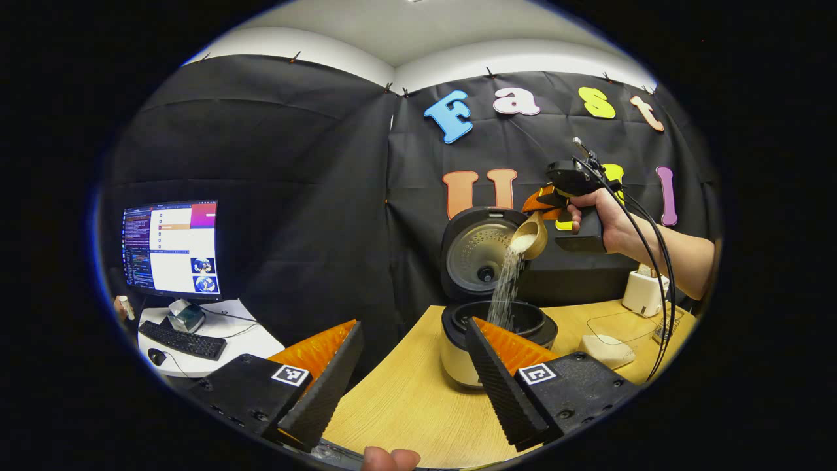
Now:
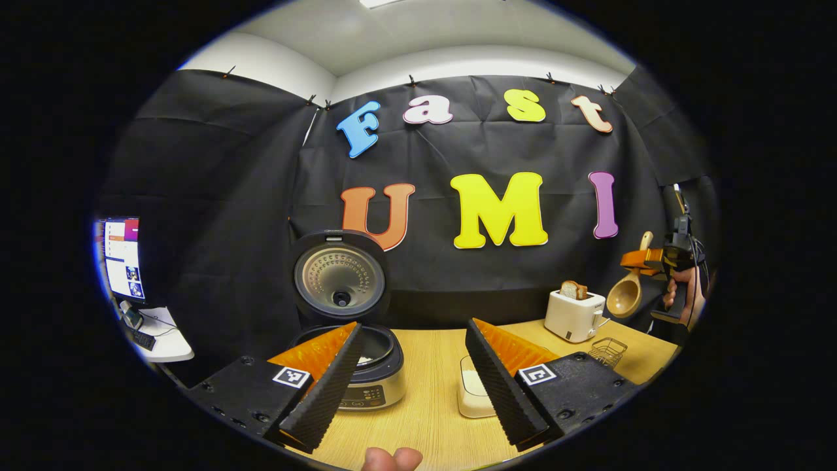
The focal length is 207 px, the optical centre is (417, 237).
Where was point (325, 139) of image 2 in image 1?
[413, 124]
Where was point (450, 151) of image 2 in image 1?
[545, 141]
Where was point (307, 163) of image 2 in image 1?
[399, 147]
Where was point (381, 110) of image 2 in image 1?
[468, 99]
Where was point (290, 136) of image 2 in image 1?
[376, 121]
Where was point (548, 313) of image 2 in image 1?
[626, 292]
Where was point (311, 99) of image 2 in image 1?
[388, 87]
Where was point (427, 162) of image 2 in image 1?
[525, 150]
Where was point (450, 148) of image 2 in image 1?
[545, 138]
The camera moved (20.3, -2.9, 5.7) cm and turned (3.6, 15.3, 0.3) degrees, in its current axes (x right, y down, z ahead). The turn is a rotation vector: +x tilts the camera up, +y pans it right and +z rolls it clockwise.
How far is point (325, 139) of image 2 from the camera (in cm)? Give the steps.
Same point in image 1: (413, 124)
Lens distortion: too large to triangulate
Depth ≈ 89.9 cm
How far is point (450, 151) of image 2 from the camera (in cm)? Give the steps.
Same point in image 1: (545, 141)
Lens distortion: too large to triangulate
Depth ≈ 72.6 cm
